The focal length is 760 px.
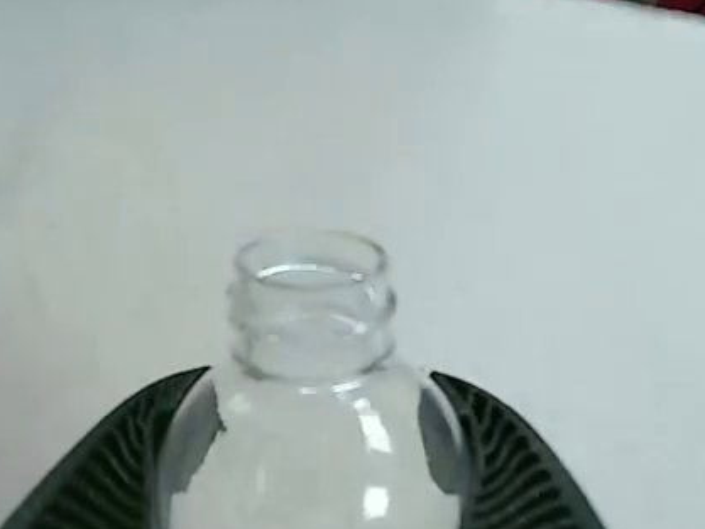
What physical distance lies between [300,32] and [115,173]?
0.138m

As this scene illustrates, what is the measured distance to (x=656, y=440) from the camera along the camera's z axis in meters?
0.305

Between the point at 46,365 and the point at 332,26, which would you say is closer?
the point at 46,365

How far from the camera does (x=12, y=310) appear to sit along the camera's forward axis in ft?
0.875

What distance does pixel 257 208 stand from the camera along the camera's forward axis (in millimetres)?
325

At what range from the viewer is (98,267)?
28.7cm

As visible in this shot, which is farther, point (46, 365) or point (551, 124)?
point (551, 124)

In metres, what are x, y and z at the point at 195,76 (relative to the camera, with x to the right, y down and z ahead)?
(-0.074, -0.088, 0.362)

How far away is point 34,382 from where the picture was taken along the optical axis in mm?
252

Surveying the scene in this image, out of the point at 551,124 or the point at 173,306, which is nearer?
the point at 173,306

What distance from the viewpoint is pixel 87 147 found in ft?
1.050

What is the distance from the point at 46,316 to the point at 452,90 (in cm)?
23.8

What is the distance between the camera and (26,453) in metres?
0.236

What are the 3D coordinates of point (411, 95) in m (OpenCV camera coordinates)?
(0.030, -0.086, 0.395)

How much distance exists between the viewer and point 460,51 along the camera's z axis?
42.6 cm

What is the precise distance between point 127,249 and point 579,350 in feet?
0.623

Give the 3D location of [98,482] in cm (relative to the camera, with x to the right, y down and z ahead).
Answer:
(-3.4, 2.9, 9.9)

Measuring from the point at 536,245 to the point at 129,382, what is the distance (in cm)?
19.3

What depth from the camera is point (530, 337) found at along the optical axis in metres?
0.320

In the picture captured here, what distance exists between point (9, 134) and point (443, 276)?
0.622 ft

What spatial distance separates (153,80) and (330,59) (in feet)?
0.302
